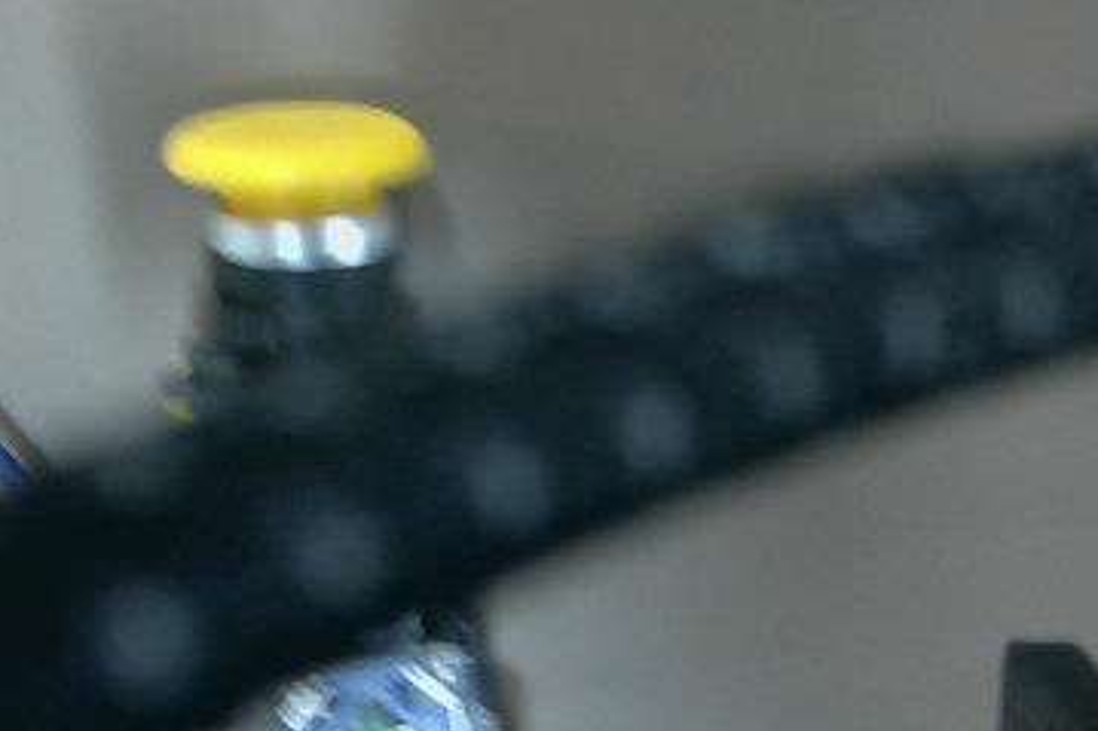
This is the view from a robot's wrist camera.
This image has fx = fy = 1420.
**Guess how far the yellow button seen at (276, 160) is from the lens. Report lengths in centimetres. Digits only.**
20

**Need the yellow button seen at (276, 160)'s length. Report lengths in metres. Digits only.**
0.04

